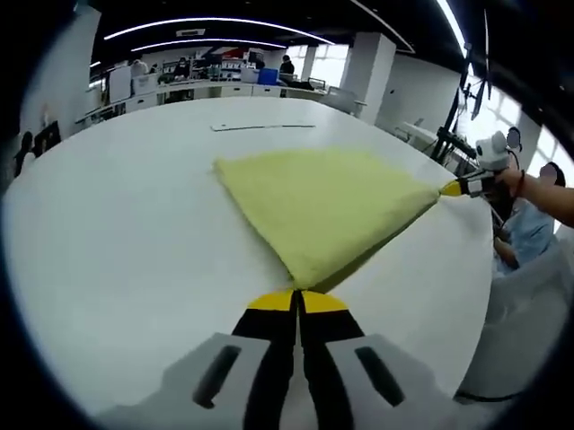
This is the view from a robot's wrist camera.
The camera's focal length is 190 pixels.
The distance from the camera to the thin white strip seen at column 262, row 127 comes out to 0.422 metres.
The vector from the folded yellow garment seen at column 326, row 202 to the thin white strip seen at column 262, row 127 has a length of 0.304 metres.
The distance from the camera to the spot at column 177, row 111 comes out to 0.526 metres.
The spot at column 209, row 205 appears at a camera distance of 0.190 metres.
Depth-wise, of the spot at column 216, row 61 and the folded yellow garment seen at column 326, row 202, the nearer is the folded yellow garment seen at column 326, row 202.
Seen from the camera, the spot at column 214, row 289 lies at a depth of 0.123 metres.
